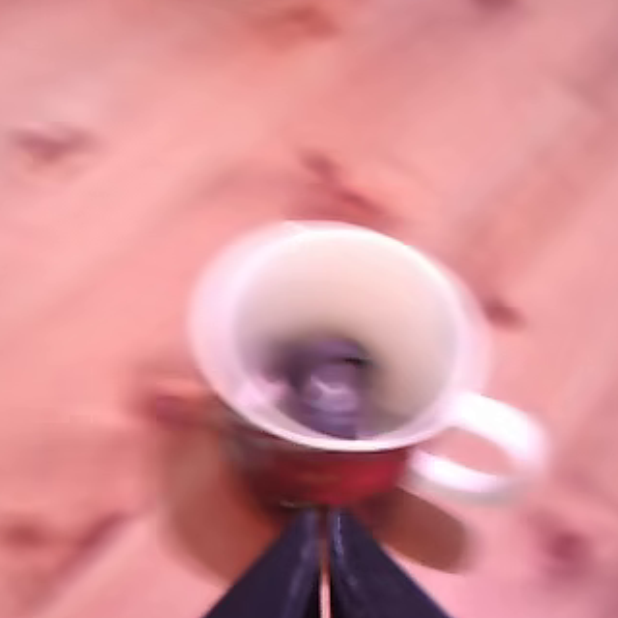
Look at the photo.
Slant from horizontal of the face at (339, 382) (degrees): 6°
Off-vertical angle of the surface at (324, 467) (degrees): 6°
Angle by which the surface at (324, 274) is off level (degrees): 82°
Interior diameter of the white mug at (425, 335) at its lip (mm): 76mm
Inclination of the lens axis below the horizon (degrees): 52°
